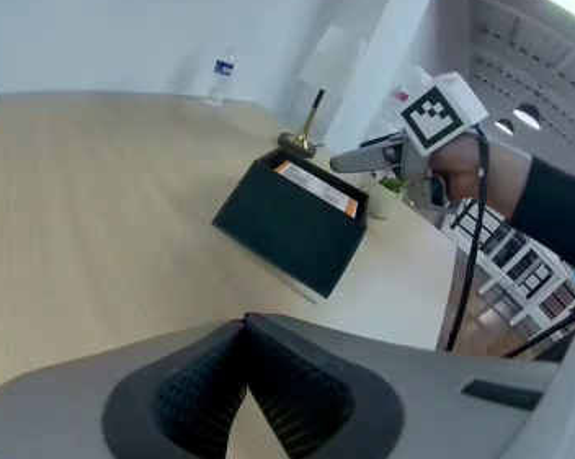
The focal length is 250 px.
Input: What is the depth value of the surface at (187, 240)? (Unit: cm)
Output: 30.7
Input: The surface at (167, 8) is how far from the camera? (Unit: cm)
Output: 45.4
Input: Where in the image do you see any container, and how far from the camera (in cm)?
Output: (288, 236), 35.7 cm
